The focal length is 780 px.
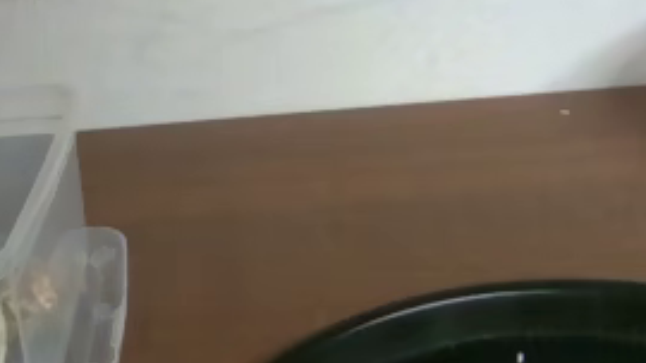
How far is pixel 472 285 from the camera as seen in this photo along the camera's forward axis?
42.1cm

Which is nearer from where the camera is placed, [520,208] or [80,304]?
[80,304]

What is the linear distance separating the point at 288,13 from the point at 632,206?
0.903 feet

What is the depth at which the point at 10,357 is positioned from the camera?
28.0 centimetres

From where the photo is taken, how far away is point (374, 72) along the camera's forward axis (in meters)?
0.626

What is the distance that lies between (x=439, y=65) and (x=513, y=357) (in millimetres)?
316

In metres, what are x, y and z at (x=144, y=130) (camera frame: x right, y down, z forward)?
(-0.144, -0.041, 0.614)

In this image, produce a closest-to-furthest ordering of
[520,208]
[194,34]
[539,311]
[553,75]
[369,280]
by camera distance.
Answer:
[539,311] < [369,280] < [520,208] < [194,34] < [553,75]

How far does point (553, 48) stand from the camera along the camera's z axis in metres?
0.635

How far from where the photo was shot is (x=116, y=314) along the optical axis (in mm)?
385

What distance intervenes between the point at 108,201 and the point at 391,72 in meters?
0.248

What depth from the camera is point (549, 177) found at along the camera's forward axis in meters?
0.524

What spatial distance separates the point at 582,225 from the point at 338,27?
240 millimetres

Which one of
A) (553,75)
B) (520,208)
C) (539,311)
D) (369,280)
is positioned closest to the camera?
(539,311)

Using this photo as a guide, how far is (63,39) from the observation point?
0.582 m

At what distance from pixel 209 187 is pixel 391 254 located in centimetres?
14.3

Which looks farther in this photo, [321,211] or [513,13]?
[513,13]

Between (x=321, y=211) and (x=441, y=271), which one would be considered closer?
(x=441, y=271)

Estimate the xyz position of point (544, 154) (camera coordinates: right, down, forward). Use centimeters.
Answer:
(14.7, -1.8, 55.2)

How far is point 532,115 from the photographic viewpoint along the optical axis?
1.999ft

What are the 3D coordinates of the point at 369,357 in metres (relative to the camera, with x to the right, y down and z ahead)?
(0.020, 0.080, 0.355)

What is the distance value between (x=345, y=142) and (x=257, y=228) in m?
0.131

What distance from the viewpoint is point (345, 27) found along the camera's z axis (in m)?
0.606
